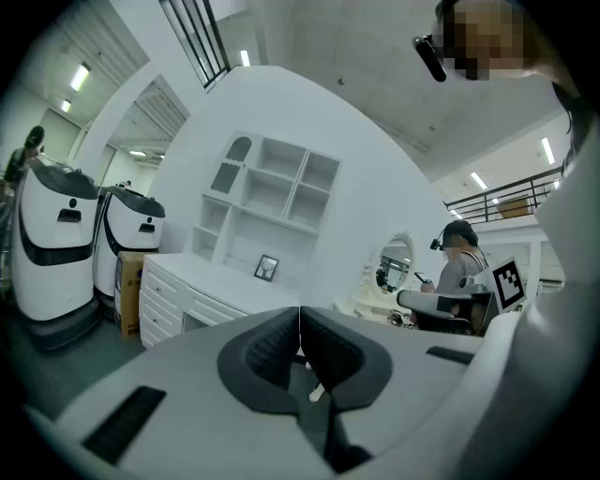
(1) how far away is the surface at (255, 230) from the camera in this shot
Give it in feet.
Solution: The depth at the surface at (255, 230) is 4.2 ft.
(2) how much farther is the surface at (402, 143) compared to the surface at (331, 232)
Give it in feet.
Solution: Along the optical axis, the surface at (402, 143) is offset behind the surface at (331, 232) by 3.8 ft.
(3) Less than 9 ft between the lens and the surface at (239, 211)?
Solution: yes
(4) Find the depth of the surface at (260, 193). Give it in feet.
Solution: Relative to the camera, the surface at (260, 193) sits at a depth of 4.3 ft.
